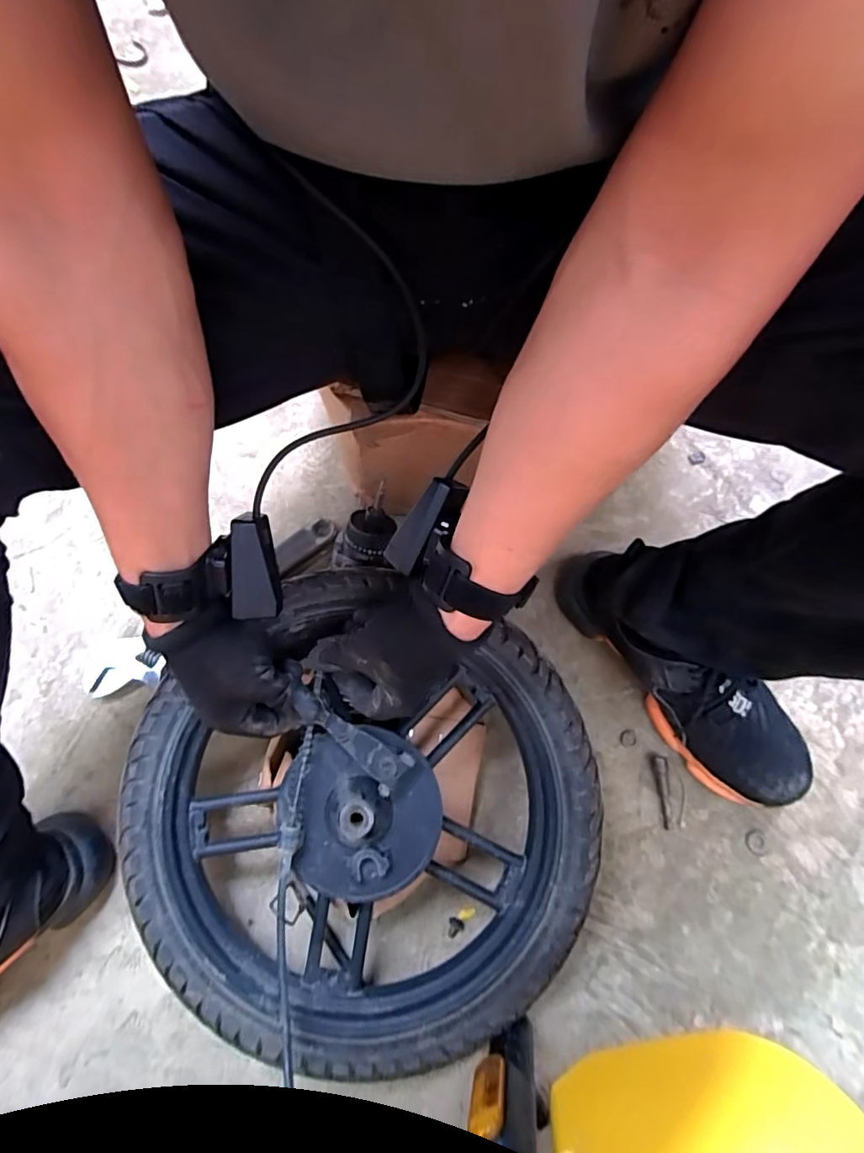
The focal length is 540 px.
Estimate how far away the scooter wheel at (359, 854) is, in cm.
42.8
